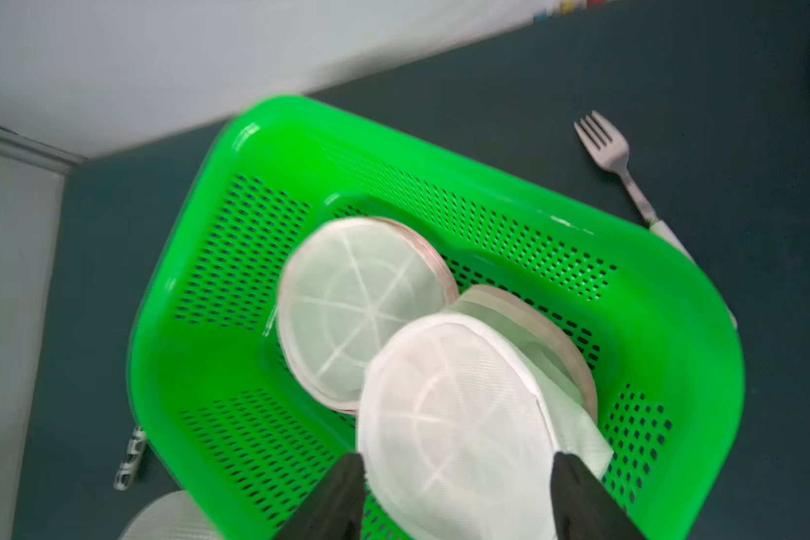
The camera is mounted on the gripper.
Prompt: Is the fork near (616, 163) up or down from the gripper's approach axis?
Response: Up.

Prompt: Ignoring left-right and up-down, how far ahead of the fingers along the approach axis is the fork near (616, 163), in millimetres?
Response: 206 millimetres.

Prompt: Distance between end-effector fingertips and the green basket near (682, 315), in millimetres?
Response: 138 millimetres.

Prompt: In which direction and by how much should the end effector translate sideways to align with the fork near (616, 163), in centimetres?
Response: 12.4 centimetres right.

